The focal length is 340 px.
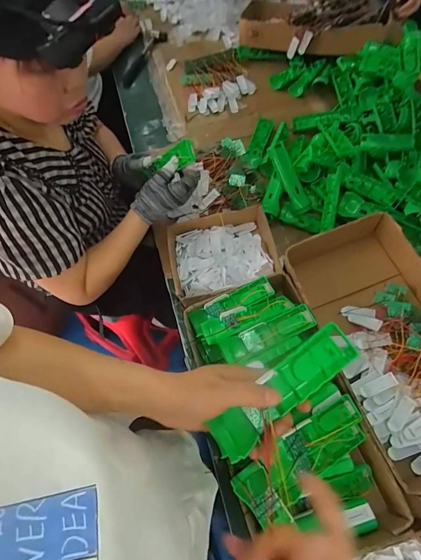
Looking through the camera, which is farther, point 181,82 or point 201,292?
point 181,82

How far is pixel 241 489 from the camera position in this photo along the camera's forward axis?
487 mm

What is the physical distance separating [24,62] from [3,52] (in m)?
0.023

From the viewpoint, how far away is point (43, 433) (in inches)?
7.74

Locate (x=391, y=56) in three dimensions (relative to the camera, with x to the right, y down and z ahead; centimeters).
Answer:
(47.5, -58.8, 88.5)

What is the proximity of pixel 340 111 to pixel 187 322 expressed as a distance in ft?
2.368

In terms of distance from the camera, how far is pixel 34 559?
0.549 ft

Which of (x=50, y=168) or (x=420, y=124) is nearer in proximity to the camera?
(x=50, y=168)

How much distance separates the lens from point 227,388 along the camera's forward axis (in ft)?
0.997

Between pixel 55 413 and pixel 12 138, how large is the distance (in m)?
0.493

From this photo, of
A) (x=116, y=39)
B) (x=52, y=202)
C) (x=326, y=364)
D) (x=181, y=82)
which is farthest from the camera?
(x=116, y=39)

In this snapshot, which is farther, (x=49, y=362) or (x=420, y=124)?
(x=420, y=124)

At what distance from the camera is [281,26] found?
1.055 m

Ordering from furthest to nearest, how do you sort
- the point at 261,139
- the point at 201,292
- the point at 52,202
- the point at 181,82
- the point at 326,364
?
the point at 181,82 > the point at 261,139 > the point at 201,292 > the point at 52,202 > the point at 326,364

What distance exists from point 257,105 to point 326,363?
2.894 feet

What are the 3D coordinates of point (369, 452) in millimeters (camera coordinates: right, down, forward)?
(243, 264, 514)

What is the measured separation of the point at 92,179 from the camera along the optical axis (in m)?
0.699

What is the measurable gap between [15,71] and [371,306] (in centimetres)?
67.8

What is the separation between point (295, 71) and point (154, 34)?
1.653ft

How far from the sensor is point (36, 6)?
369 millimetres

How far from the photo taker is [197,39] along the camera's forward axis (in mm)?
1162

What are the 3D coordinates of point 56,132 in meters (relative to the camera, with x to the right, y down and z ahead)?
(-0.284, -0.273, 0.620)

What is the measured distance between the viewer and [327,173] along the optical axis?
80.4 cm
